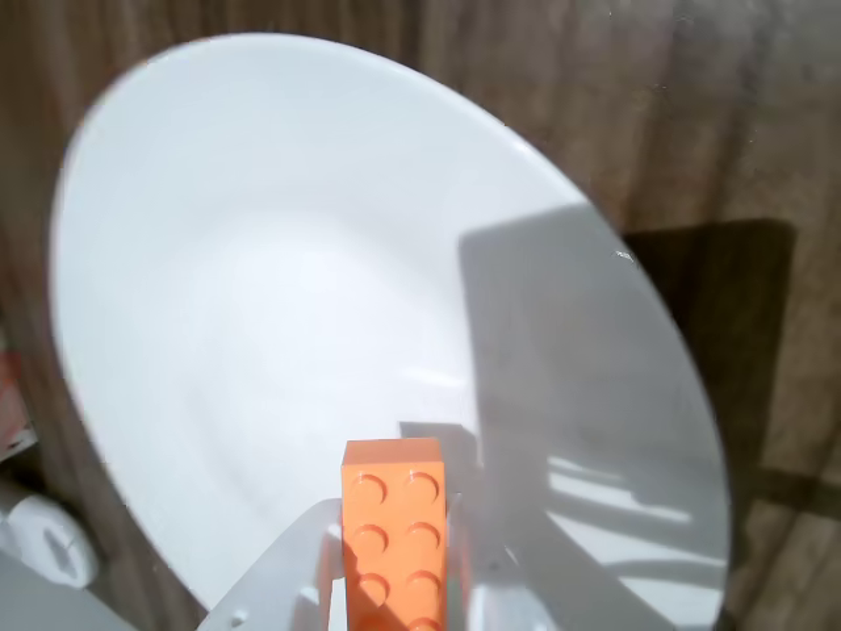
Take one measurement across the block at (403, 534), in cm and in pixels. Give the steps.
Actual size ~ 2.0 cm
Edge pixels: (342, 534), (444, 534)
Size in the image = 444 - 342 = 102 px
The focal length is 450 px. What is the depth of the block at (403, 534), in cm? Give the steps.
Depth = focal length * actual size / size in the image = 450 * 2.0 / 102 = 8.8 cm
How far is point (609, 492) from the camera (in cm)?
8.7
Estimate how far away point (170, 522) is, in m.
0.17
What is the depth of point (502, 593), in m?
0.07
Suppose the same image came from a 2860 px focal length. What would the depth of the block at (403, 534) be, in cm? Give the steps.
Depth = focal length * actual size / size in the image = 2860 * 2.0 / 102 = 56.1 cm
